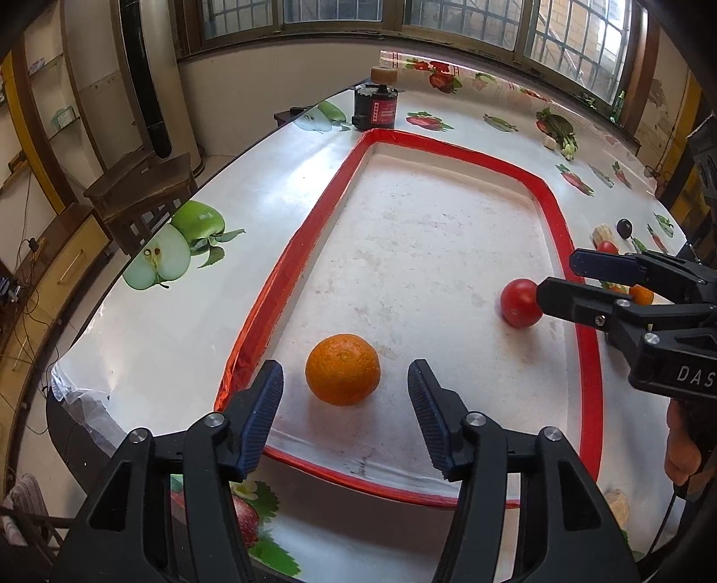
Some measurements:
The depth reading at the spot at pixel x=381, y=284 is 18 centimeters.
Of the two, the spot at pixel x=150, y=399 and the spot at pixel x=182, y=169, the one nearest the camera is the spot at pixel x=150, y=399.
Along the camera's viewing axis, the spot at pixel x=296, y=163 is 26 centimeters out.
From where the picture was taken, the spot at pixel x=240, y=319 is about 16 centimeters away.
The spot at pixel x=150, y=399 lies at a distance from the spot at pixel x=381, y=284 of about 16 centimeters.
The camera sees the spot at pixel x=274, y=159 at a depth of 25 centimeters.
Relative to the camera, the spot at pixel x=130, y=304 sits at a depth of 15 centimeters.
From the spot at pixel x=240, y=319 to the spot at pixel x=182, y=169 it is 98 centimeters.
